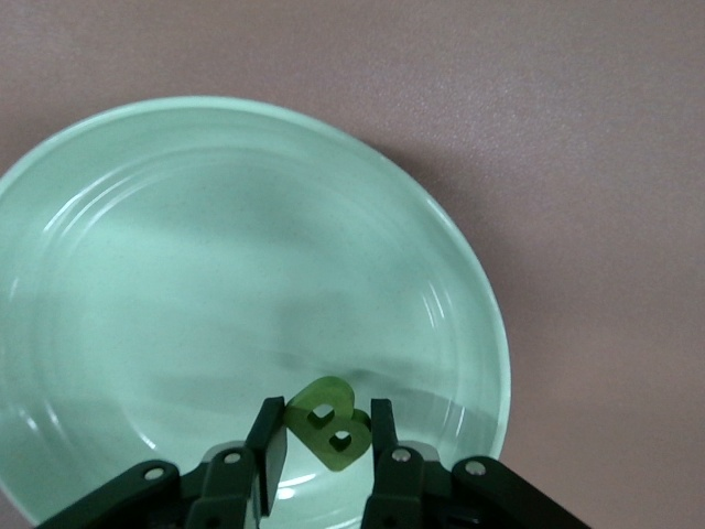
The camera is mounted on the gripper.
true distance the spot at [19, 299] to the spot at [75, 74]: 8.4 centimeters
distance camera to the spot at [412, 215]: 13.6 centimeters
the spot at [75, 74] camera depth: 14.7 centimeters
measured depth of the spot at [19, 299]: 15.6 centimeters
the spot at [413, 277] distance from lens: 15.1 centimeters
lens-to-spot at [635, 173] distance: 14.4 centimeters
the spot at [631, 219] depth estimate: 14.8 centimeters
